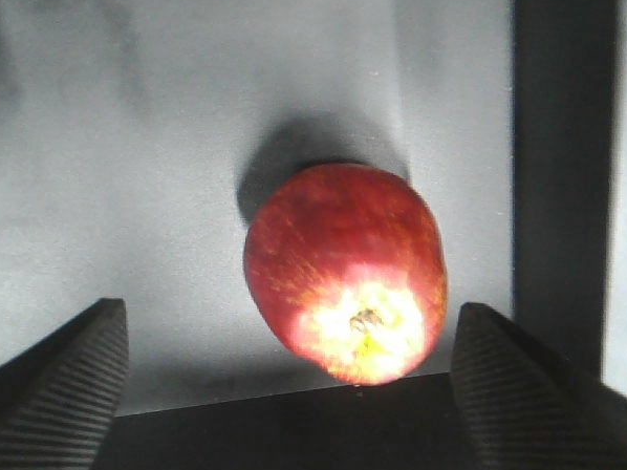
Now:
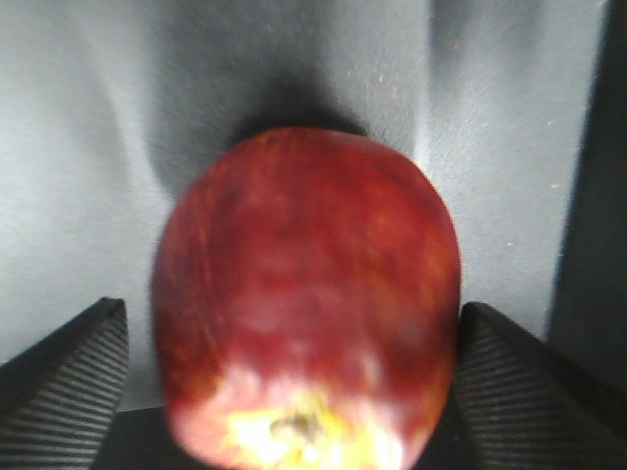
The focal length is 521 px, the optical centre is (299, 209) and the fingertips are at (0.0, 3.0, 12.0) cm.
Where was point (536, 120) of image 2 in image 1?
[479, 165]
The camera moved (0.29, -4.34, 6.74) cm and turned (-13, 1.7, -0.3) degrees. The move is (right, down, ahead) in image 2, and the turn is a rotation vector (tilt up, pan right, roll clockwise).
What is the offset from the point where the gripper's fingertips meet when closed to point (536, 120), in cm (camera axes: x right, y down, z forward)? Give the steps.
Match in image 1: (479, 165)
Lens distortion: small
With the camera's turn undone = (479, 165) rotated by (13, -1.7, 0.3) degrees = (470, 43)
Shift in y = 43 − 120 = -77 px
Pixels from centre = 43 − 209 = -166 px
Depth = (focal length × move down − pixels from centre × move ahead) ÷ shift = (521 × (-4.34) − (-166) × 6.74) ÷ (-77) = (-2261.14 − (-1118.84)) ÷ (-77) = -1142.3 ÷ (-77) = 14.8 cm
Right of the camera = (x − centre x) × depth ÷ focal length = (536 − 299) × 14.8 ÷ 521 = 6.7 cm
Down from the camera = (y − centre y) × depth ÷ focal length = (120 − 209) × 14.8 ÷ 521 = -2.5 cm
Offset = (right, down, depth) − fingertips = (6.7, -2.5, 14.8) − (0.0, 3.0, 12.0) = (6.7, -5.5, 2.8) cm
Would the fingertips close on that exact spot? no
